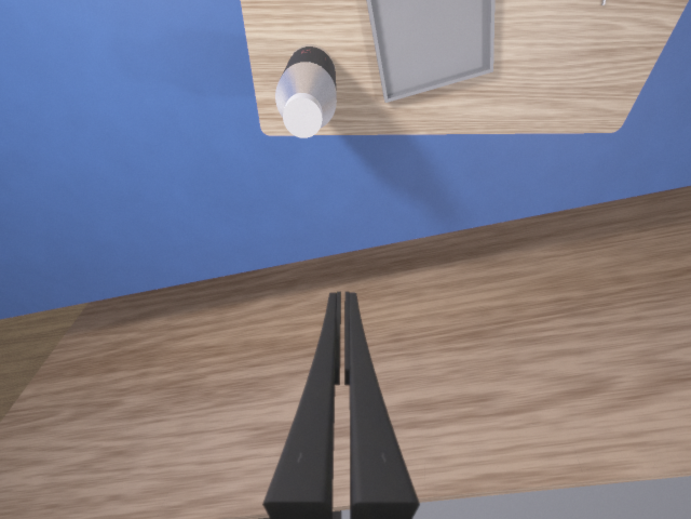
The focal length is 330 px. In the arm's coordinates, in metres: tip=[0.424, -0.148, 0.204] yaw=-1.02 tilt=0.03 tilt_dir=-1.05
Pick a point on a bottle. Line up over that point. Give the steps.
Bottle: at (307, 90)
Where the gripper would land: (336, 96)
Error right in the image ~ -0.022 m
Error up in the image ~ 0.011 m
Image right, in the arm's axes = (cos(yaw), sin(yaw)) = (cos(-1.02), sin(-1.02)) = (0.523, -0.852)
Image up, in the arm's axes = (-sin(yaw), cos(yaw)) = (0.852, 0.523)
Move = error right * image right + error up * image up = -0.022 * (0.523, -0.852) + 0.011 * (0.852, 0.523) = (-0.002, 0.024) m
Goal = tip + move = (0.424, -0.148) + (-0.002, 0.024) = (0.422, -0.124) m
Distance to move = sqrt((-0.002)**2 + 0.024**2) = 0.024 m
Already lined up (within 0.02 m)? 0.024 >= 0.02, so no
